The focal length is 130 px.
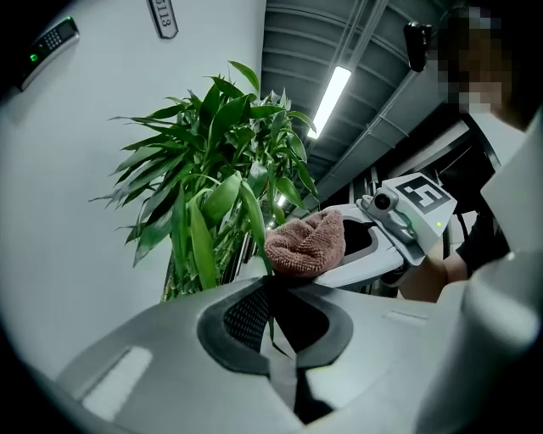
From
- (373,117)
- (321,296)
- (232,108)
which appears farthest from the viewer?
(373,117)

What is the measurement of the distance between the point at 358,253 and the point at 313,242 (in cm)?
7.0

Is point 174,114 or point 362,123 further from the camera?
point 362,123

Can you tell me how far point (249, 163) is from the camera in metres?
0.391

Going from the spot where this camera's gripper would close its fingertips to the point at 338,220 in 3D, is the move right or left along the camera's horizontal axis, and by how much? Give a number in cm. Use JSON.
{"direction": "right", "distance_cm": 3.1}

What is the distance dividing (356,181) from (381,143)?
1.313 metres

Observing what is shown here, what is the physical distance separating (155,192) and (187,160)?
0.330 feet

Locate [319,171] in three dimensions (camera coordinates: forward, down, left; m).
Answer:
(3.201, -1.140, -1.276)

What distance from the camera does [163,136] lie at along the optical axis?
25.9cm

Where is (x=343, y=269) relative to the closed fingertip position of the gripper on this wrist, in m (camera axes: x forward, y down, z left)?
(-0.021, -0.009, -0.048)

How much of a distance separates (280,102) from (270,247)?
464 millimetres

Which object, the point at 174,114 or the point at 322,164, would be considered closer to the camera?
the point at 174,114

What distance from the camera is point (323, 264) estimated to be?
62 mm

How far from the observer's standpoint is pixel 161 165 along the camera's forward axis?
0.590 ft

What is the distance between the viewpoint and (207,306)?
0.195 feet

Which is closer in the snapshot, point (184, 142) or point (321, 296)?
point (321, 296)

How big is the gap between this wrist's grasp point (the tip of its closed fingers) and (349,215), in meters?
0.101

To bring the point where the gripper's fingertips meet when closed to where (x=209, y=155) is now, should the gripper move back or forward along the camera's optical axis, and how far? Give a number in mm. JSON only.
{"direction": "forward", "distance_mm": 190}

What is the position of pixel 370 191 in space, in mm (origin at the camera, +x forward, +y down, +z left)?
(1834, -378, -1666)

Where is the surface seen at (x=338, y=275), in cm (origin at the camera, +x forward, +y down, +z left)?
(8.6, 4.7, -5.1)

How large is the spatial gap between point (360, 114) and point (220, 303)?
2.607m

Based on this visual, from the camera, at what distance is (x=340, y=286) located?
83mm

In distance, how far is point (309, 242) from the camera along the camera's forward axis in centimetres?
6.4

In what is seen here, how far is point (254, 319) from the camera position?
78mm

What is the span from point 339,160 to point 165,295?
307.7 cm

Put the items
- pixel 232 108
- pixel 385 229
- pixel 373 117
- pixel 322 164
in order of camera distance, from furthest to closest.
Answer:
pixel 322 164 > pixel 373 117 > pixel 232 108 > pixel 385 229

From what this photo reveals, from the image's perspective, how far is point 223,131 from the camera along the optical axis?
283 millimetres
